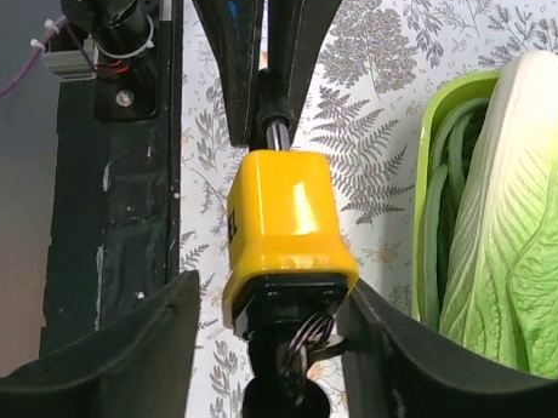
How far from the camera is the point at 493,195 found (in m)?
0.321

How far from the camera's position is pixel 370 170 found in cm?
47.4

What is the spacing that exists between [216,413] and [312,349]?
1.124 feet

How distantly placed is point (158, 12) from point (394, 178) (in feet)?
1.069

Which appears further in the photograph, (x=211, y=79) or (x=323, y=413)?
(x=211, y=79)

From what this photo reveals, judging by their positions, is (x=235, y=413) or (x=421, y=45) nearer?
(x=235, y=413)

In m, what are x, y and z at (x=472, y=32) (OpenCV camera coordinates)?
(0.209, -0.191, 0.519)

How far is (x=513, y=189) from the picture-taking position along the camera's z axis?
318mm

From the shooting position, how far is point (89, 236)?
0.467 metres

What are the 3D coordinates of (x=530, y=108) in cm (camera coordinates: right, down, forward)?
(17.9, -7.2, 34.2)

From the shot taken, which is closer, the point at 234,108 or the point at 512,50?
the point at 234,108

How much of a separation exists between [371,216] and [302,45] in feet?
1.115

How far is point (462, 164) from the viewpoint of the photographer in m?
0.393

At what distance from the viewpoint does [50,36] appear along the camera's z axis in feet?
1.790

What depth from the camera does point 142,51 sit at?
0.518 metres

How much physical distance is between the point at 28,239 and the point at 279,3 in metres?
0.430

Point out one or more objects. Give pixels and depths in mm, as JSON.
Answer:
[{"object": "black key", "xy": [286, 412], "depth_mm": 104}]

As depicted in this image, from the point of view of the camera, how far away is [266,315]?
0.105 m
